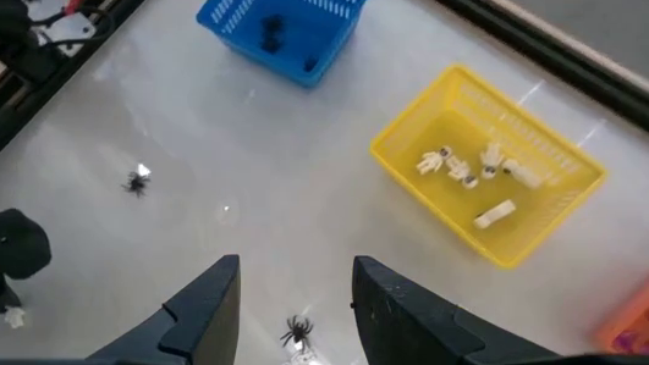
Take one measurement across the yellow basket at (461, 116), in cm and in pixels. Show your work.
Actual size ≈ 15.2 cm
Edge pixels: (416, 101), (558, 224)
Size in pixels = √((558 − 416)² + (224 − 101)²) = 188 px
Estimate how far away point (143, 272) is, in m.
0.436
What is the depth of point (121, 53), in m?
0.510
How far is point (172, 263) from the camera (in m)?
0.431
